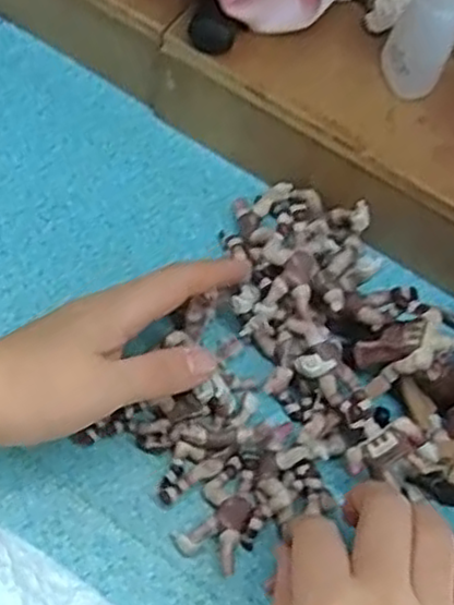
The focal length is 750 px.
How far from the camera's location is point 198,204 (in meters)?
0.440

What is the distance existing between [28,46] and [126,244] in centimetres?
15.2

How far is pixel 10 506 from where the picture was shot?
13.74 inches

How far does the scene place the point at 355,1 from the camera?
43.7 cm

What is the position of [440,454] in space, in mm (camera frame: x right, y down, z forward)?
(96, 70, 353)

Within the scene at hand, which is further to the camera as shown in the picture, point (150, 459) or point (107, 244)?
point (107, 244)

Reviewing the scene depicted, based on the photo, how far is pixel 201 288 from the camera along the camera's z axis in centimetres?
36.0

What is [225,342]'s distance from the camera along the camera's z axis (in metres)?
0.399

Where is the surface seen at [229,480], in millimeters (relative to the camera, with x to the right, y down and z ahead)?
(1, 87, 364)

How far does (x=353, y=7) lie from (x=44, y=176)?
186mm

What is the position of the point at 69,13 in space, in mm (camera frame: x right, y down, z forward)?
(-92, -163, 454)

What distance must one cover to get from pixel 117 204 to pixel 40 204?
1.70 inches

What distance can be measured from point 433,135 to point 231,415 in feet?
0.563

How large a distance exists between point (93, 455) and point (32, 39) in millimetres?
270

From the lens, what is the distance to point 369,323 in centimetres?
38.7

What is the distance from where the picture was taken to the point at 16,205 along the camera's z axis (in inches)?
16.75

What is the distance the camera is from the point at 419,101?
0.418 m

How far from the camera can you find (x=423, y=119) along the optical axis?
413 millimetres

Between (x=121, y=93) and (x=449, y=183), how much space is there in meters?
0.198
